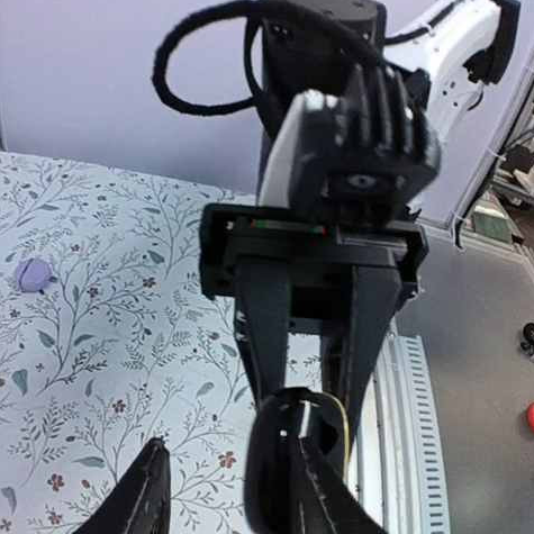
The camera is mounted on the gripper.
**tool tip to the small lavender puck near column 34, row 272, distance please
1) 12.5 cm
2) 44.6 cm
3) 23.6 cm**
2

